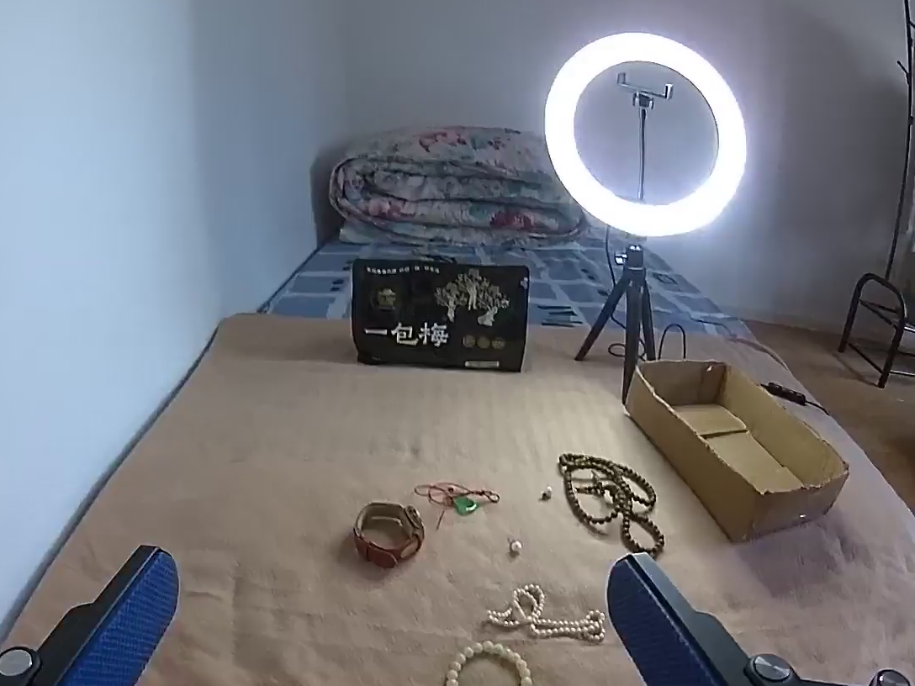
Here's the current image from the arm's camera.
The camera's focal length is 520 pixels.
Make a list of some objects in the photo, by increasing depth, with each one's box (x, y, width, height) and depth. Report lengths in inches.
white pearl necklace: [487, 583, 119, 61], 14.4 in
brown leather watch: [353, 502, 72, 67], 16.9 in
brown bead necklace: [558, 453, 108, 105], 17.7 in
open cardboard box: [627, 361, 222, 180], 19.0 in
ring light: [545, 33, 202, 204], 21.0 in
black snack bag: [352, 258, 177, 114], 26.5 in

